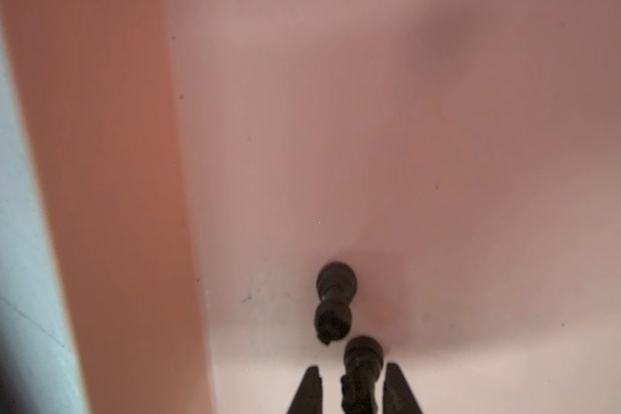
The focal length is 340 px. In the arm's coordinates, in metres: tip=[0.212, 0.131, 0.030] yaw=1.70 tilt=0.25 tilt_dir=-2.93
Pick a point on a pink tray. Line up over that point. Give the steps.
Pink tray: pixel (510, 100)
Where the gripper would land: (346, 384)
Offset right in the picture ≈ 0.048 m
Offset up in the picture ≈ 0.072 m
Picture right, in the arm's axes = (cos(yaw), sin(yaw)) = (cos(1.70), sin(1.70)) = (-0.129, 0.992)
Picture up, in the arm's axes = (-sin(yaw), cos(yaw)) = (-0.992, -0.129)
Move = offset right · picture right + offset up · picture up = 0.048 · (-0.129, 0.992) + 0.072 · (-0.992, -0.129) = (-0.078, 0.038) m
New position = tip + move = (0.212, 0.131) + (-0.078, 0.038) = (0.134, 0.169) m
Distance to move = √((-0.078)² + 0.038²) = 0.087 m
Already lined up (within 0.02 m)? 0.087 ≥ 0.02, so no
